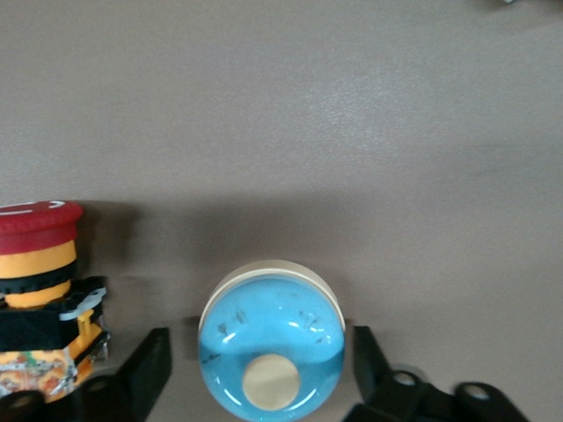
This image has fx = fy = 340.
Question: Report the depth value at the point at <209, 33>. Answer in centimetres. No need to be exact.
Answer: 14 cm

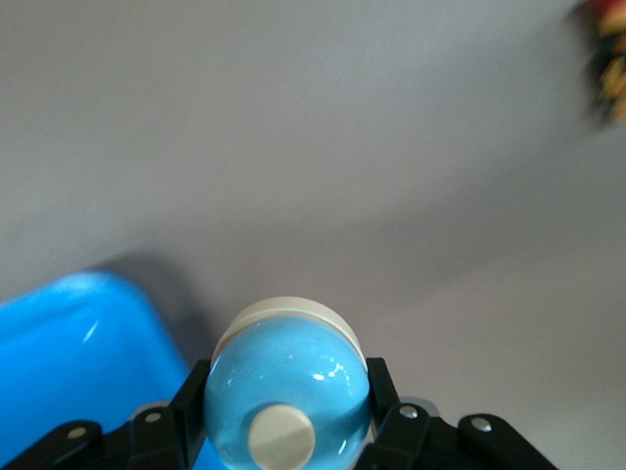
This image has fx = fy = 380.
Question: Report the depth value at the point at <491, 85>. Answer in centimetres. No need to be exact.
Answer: 24 cm

